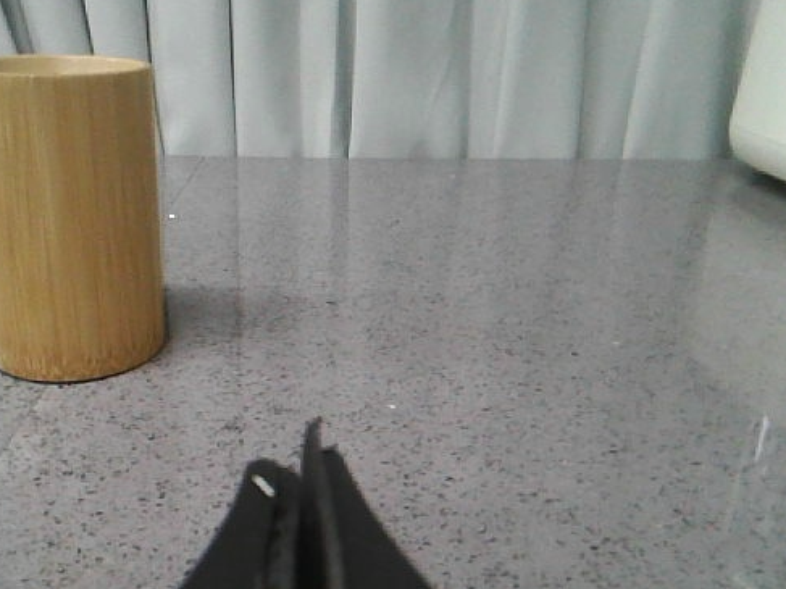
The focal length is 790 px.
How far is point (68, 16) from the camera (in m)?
0.723
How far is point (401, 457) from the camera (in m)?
0.294
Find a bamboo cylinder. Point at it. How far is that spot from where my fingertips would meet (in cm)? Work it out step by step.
Where the fingertips would meet: pixel (302, 517), depth ~ 11.7 cm
Bamboo cylinder: pixel (55, 131), depth ~ 30.7 cm
Ahead = object depth - fingertip depth = 30.7 - 11.7 = 19.0 cm
Right of the fingertips ~ -9.0 cm
Down from the fingertips ~ -9.7 cm
Straight-line distance = sqrt(ahead**2 + right**2 + down**2) = sqrt(19.0**2 + (-9.0)**2 + (-9.7)**2) = 23.2 cm
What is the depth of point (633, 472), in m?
0.284
